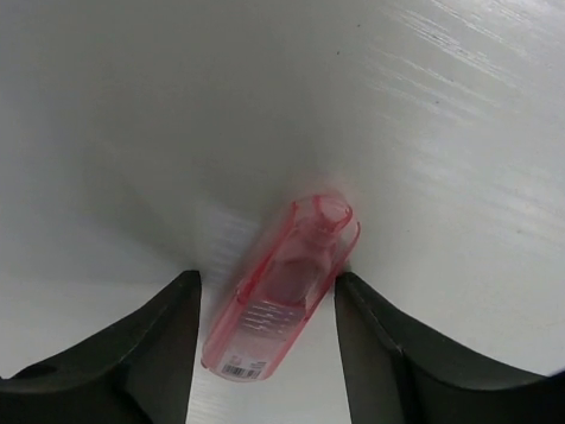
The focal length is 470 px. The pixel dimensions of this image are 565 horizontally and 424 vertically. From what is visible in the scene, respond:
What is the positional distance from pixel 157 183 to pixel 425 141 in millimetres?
71

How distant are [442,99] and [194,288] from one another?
8.1cm

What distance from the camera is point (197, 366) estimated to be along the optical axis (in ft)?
0.60

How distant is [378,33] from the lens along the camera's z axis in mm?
98

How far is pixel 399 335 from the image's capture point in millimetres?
90

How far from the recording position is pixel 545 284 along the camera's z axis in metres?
0.15

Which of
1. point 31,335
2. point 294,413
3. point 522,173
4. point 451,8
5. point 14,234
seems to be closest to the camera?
point 451,8

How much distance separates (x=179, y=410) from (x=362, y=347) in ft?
0.15

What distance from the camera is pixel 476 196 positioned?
125 mm

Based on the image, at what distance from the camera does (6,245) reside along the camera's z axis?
0.14 meters

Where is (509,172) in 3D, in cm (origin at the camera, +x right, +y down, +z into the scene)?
(5.8, -1.0, 12.0)

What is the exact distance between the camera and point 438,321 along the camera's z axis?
16.1 centimetres

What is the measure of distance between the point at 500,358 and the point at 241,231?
111mm

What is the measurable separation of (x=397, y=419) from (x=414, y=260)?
72mm

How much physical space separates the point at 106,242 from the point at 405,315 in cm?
9.1

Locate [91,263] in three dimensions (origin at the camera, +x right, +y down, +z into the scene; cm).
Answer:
(-6.1, 1.6, 14.7)

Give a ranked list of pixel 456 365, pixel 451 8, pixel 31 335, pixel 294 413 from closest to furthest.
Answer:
pixel 456 365 → pixel 451 8 → pixel 31 335 → pixel 294 413

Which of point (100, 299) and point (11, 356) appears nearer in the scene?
point (100, 299)

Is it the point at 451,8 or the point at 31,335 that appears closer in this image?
the point at 451,8

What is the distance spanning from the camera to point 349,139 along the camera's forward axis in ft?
0.38

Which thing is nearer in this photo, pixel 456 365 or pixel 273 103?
pixel 456 365

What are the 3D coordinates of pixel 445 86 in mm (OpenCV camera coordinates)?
(37, -28, 105)

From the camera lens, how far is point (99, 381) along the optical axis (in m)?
0.06
